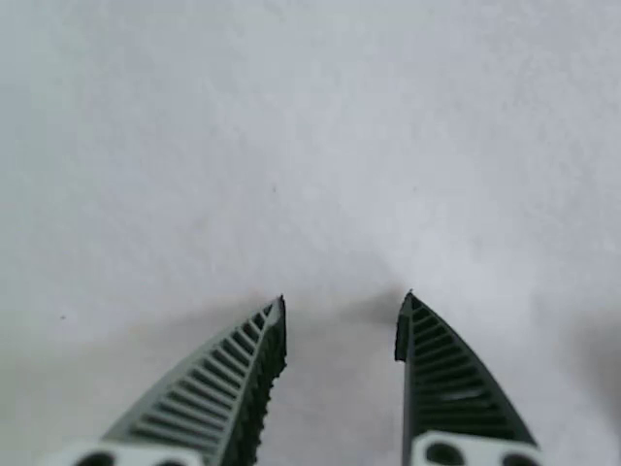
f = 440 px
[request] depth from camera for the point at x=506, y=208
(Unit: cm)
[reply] 14.0 centimeters
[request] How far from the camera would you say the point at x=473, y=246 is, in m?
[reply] 0.140 meters
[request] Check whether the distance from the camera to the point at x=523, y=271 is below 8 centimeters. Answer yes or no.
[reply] no
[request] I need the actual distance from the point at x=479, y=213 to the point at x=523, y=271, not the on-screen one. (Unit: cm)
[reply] 2.4 centimeters
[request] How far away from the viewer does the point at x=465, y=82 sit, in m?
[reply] 0.139 meters
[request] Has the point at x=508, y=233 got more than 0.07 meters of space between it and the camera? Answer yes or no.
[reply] yes
